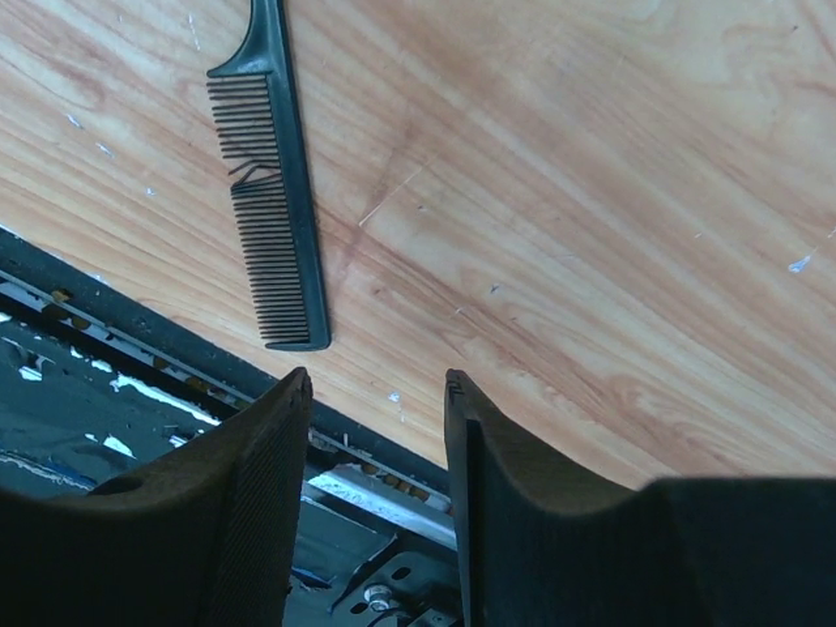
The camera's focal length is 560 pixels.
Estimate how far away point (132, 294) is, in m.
0.191
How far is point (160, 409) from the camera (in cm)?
22.0
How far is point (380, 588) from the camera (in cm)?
27.2
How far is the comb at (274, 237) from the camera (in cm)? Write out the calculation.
Actual size ≈ 10.1 cm
Endpoints: (244, 37), (291, 351)
Size in the image = √((291 − 244)² + (351 − 37)²) = 317 px
Distance from the camera = focal length × actual size / size in the image = 560 × 10.1 / 317 = 17.8 cm
